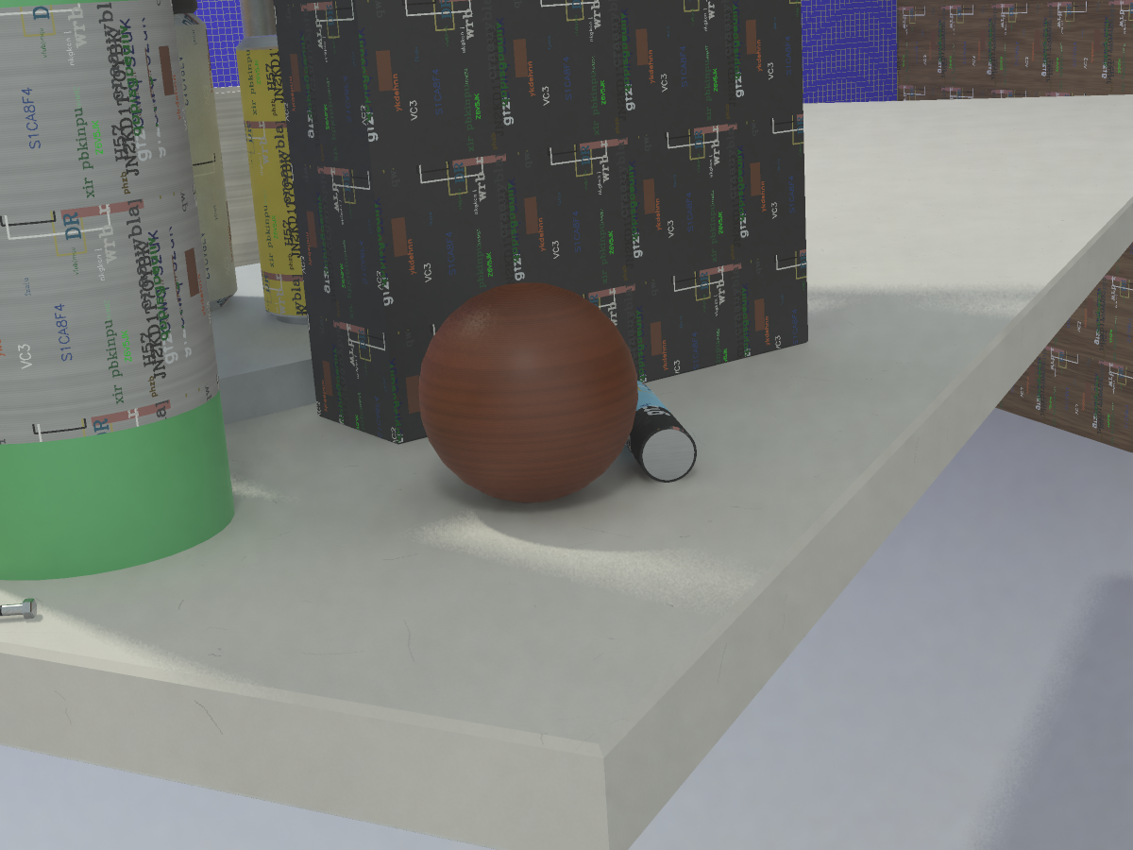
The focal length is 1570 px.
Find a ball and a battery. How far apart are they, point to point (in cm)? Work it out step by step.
Ball: at (528, 392), depth ~ 44.5 cm
Battery: at (660, 440), depth ~ 48.9 cm
Offset across the image ~ 4.2 cm
Depth offset = 48.9 - 44.5 = 4.4 cm
Total distance = sqrt(offset across the image**2 + depth offset**2) = sqrt(4.2**2 + 4.4**2) = 6.1 cm
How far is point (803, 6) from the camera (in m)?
3.731
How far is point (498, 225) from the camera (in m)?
0.563
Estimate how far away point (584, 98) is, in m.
0.576
